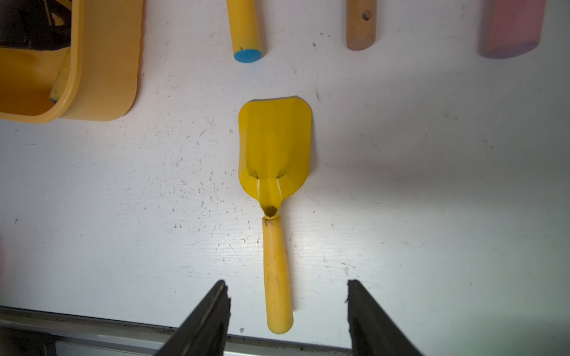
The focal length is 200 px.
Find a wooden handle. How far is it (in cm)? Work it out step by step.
Location: (276, 268)
Edges: (272, 217), (281, 333)
Apparent size = sqrt((281 - 272)^2 + (333 - 217)^2) = 116 px
True size ≈ 9.9 cm
Distance = focal length * true size / apparent size = 200 * 9.9 / 116 = 17.1 cm
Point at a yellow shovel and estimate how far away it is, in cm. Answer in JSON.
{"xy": [274, 121], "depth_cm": 17.4}
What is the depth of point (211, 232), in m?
0.211
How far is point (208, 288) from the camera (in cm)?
21.6
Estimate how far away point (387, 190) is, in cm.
17.7
